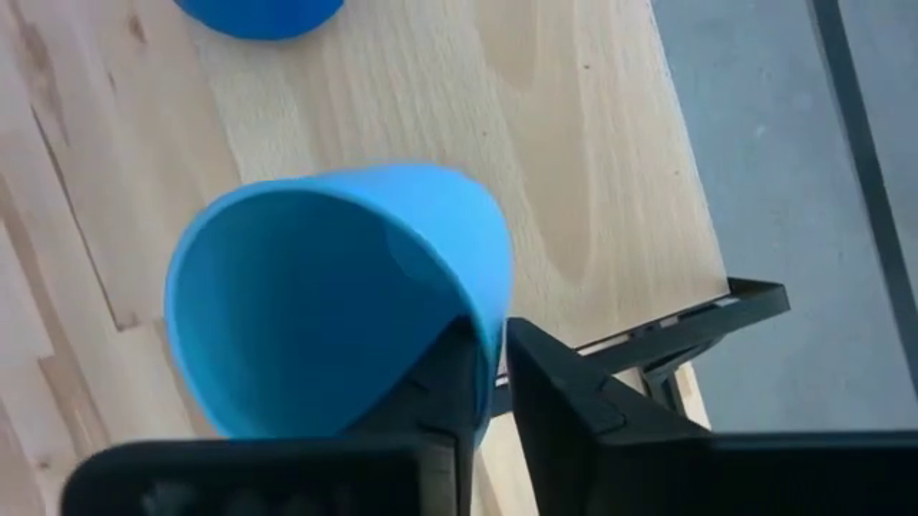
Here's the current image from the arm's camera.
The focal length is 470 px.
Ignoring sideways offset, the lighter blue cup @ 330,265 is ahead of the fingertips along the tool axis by 4 cm.
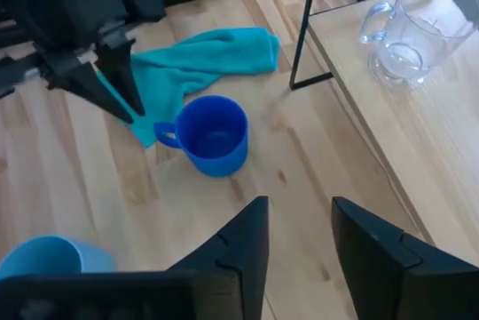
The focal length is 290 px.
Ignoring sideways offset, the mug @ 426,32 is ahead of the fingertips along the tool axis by 17 cm.
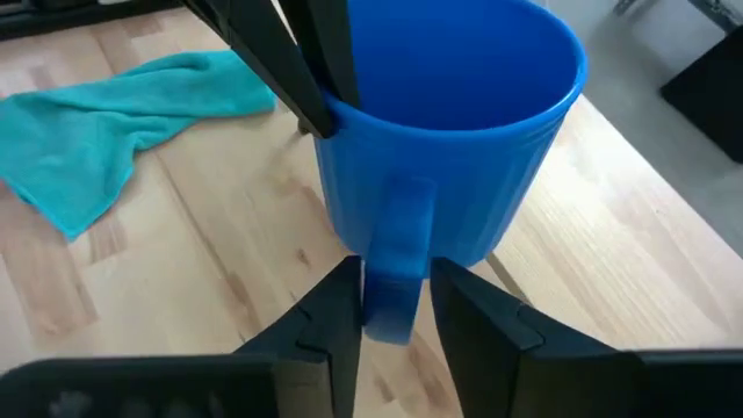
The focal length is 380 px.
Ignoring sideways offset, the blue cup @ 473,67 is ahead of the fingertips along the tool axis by 6 cm.
